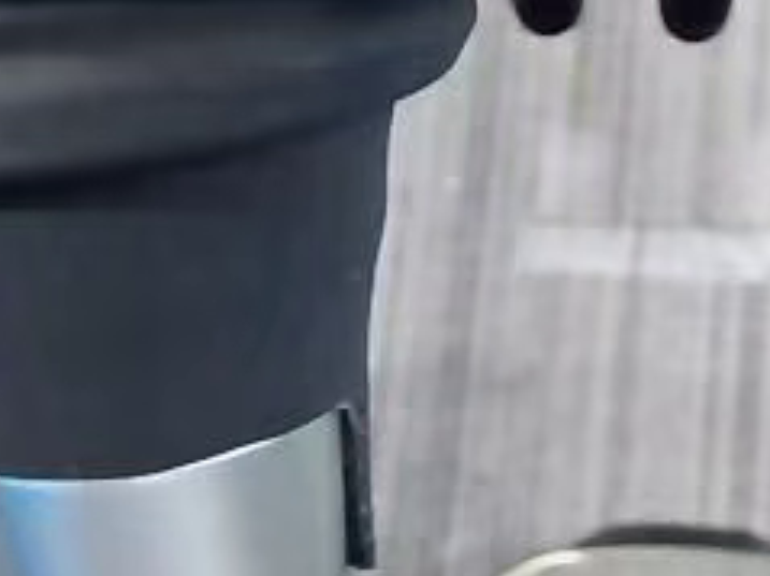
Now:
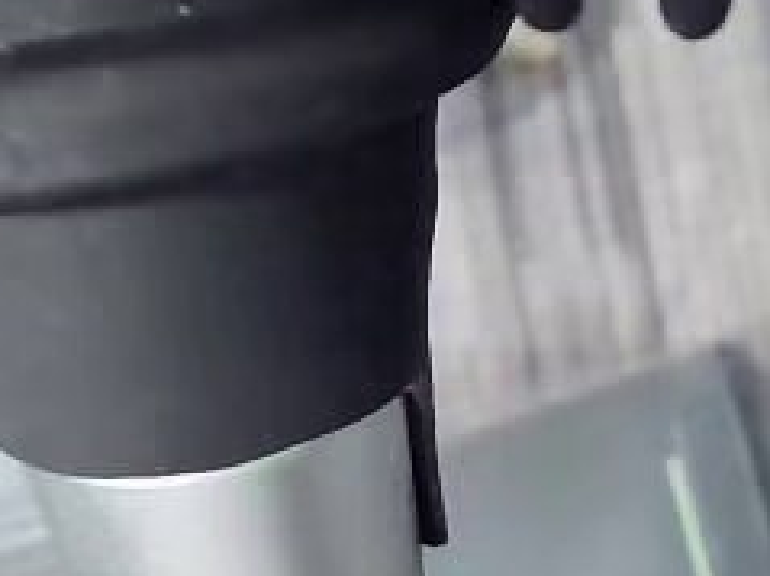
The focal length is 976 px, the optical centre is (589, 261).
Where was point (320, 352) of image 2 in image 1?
on the gripper
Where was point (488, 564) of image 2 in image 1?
out of view
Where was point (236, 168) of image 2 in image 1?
on the gripper
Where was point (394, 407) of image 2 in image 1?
on the gripper
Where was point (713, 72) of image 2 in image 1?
hidden
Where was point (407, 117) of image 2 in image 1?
on the gripper
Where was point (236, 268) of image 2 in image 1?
on the gripper
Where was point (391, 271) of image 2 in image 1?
on the gripper
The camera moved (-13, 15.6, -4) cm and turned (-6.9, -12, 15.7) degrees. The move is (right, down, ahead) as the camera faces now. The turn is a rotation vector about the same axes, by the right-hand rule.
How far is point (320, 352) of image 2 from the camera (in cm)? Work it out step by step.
Same point in image 1: it moves with the camera, so can't triangulate
Depth by eye ≈ 6.7 cm
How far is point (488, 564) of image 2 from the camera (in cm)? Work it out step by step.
Same point in image 1: out of view, so can't triangulate
Depth by eye ≈ 31.8 cm
